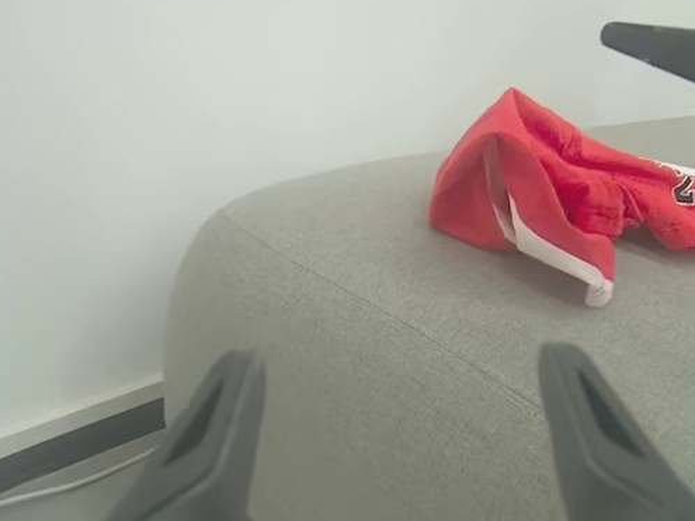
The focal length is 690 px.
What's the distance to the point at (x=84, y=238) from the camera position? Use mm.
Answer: 652 mm
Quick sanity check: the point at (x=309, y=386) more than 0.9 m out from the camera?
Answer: no
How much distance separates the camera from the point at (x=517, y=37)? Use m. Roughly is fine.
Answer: 0.93 m
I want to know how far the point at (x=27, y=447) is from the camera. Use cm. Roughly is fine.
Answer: 70 cm
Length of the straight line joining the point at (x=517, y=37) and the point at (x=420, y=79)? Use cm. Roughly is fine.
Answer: 18 cm
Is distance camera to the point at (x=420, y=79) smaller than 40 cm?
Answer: no
